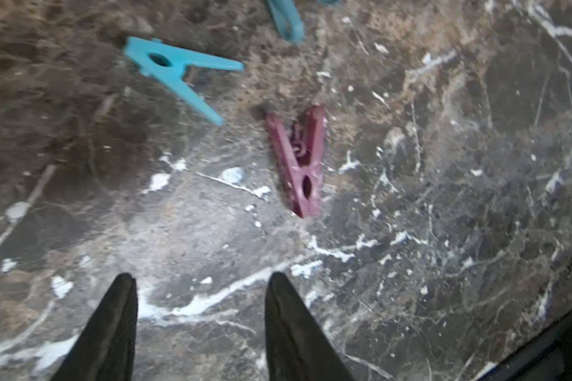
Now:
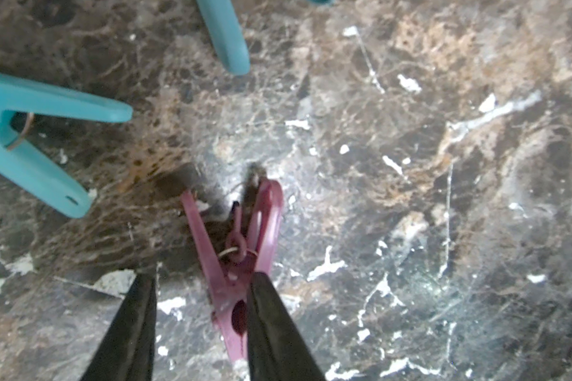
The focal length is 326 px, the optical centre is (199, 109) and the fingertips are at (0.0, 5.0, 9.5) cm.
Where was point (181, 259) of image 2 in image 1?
[266, 160]
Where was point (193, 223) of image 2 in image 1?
[276, 129]
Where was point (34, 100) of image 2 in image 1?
[200, 58]
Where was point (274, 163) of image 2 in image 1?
[313, 98]
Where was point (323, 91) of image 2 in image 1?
[335, 54]
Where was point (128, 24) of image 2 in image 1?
[233, 21]
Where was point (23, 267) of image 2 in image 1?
[180, 166]
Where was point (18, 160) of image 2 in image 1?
[192, 91]
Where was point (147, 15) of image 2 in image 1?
[242, 15]
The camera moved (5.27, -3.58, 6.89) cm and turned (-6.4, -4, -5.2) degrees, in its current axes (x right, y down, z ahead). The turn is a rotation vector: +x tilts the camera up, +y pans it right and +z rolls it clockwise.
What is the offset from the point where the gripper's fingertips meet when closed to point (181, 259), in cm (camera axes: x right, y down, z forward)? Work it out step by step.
Same point in image 1: (266, 160)
Lens distortion: small
Without the rotation = (266, 160) rotated by (6.4, 4, 5.2) degrees = (286, 131)
Disparity in y = 131 - 259 = -128 px
Pixels from centre = 131 - 109 = 22 px
Depth = (focal length · move down - pixels from centre · move ahead) / disparity = (326 · (-3.58) - 22 · 6.89) / (-128) = (-1167.08 - 151.58) / (-128) = -1318.66 / (-128) = 10.3 cm
Right of the camera ≈ -0.6 cm
Down from the camera ≈ 4.4 cm
From the fingertips = (right, down, depth) - fingertips = (-0.6, 4.4, 10.3) - (0.0, 5.0, 9.5) = (-0.6, -0.6, 0.8) cm
Between the fingers? maybe
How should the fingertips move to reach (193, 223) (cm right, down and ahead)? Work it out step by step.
Same point in image 1: (276, 129)
Lens distortion: small
Without the rotation = (276, 129) rotated by (6.4, 4, 5.2) degrees = (300, 101)
Disparity in y = 101 - 223 = -122 px
Pixels from centre = 101 - 109 = -8 px
Depth = (focal length · move down - pixels from centre · move ahead) / disparity = (326 · (-3.58) - (-8) · 6.89) / (-122) = (-1167.08 - (-55.12)) / (-122) = -1111.96 / (-122) = 9.1 cm
Right of the camera ≈ -0.2 cm
Down from the camera ≈ 3.0 cm
From the fingertips = (right, down, depth) - fingertips = (-0.2, 3.0, 9.1) - (0.0, 5.0, 9.5) = (-0.2, -2.0, -0.4) cm
Between the fingers? no
